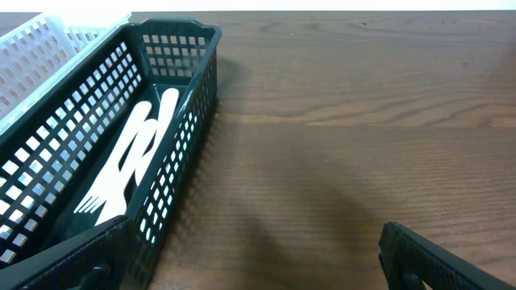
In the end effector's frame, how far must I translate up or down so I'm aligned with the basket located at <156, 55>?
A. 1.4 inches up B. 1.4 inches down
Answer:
A
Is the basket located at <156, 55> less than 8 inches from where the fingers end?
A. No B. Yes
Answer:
A
